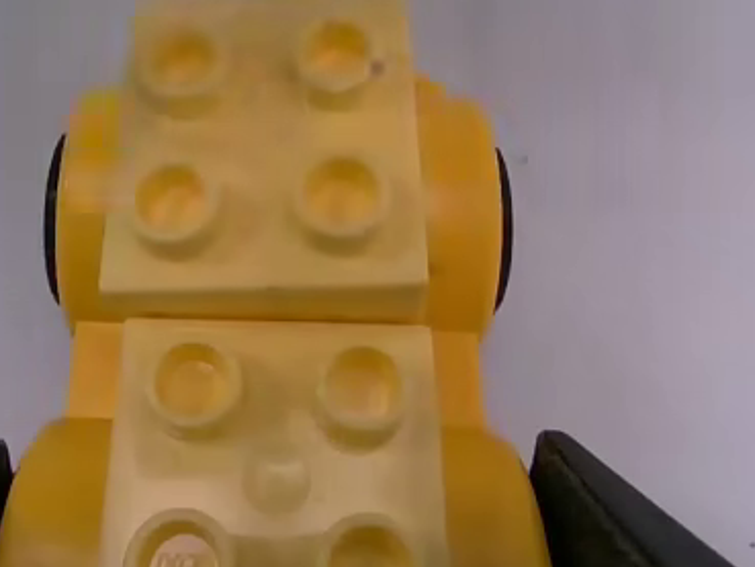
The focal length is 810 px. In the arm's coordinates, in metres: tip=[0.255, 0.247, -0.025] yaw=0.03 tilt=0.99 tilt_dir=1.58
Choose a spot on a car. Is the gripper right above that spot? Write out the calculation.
Car: pixel (262, 222)
Going straight down, the gripper lands at: (274, 484)
Error right in the image ~ -0.001 m
Error up in the image ~ 0.020 m
Image right, in the arm's axes = (cos(yaw), sin(yaw)) = (cos(0.03), sin(0.03)) = (1.000, 0.030)
Image up, in the arm's axes = (-sin(yaw), cos(yaw)) = (-0.030, 1.000)
Move = error right * image right + error up * image up = -0.001 * (1.000, 0.030) + 0.020 * (-0.030, 1.000) = (-0.002, 0.020) m
Target = tip + move = (0.255, 0.247) + (-0.002, 0.020) = (0.253, 0.267) m
Length of the move = sqrt((-0.002)**2 + 0.020**2) = 0.02010 m
Lined up (within 0.02 m)? 0.02010 >= 0.02, so no
